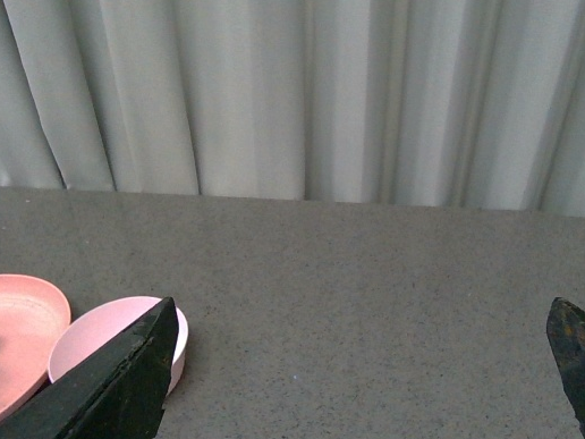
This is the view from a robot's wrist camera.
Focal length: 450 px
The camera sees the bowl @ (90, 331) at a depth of 45.1 cm.
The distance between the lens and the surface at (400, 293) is 54.0 cm.
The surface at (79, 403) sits 7.0 cm from the camera.
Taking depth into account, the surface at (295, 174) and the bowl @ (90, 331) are 39.0 cm apart.
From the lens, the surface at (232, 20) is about 60.4 cm away.
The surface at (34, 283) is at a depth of 53.5 cm.
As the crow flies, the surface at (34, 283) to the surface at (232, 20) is 40.9 cm.
